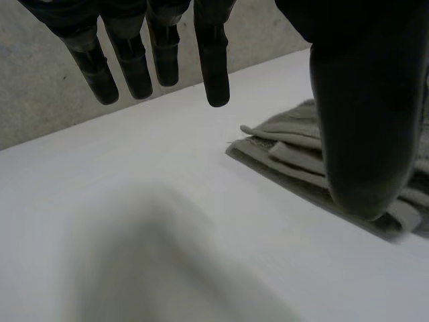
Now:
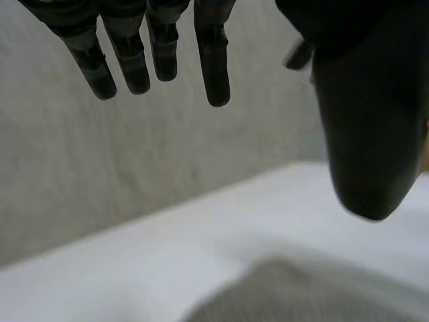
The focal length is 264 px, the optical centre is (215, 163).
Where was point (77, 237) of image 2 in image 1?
[126, 104]
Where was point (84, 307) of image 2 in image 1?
[157, 138]
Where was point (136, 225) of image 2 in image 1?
[176, 94]
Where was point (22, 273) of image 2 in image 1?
[89, 128]
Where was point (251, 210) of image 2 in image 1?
[284, 77]
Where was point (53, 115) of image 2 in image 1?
out of view
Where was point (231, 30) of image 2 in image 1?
out of view
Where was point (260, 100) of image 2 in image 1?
out of view
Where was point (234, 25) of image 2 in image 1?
out of view
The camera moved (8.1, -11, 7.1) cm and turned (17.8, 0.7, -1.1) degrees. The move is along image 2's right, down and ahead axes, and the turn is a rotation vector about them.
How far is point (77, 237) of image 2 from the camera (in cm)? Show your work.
Same point in image 1: (126, 104)
Lens distortion: small
Without the rotation = (126, 104) rotated by (-17.8, -0.7, 1.1) degrees = (125, 185)
Shift in y = 185 - 237 = -52 px
Pixels from centre = 185 - 163 = 22 px
Depth = (focal length · move down - pixels from centre · move ahead) / shift = (264 · (-11) - 22 · 7.1) / (-52) = (-2904 - 156.2) / (-52) = -3060.2 / (-52) = 58.8 cm
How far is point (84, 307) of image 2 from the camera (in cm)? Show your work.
Same point in image 1: (157, 138)
Lens distortion: small
Without the rotation = (157, 138) rotated by (-17.8, -0.7, 1.1) degrees = (152, 220)
Shift in y = 220 - 307 = -87 px
Pixels from centre = 220 - 163 = 57 px
Depth = (focal length · move down - pixels from centre · move ahead) / shift = (264 · (-11) - 57 · 7.1) / (-87) = (-2904 - 404.7) / (-87) = -3308.7 / (-87) = 38.0 cm
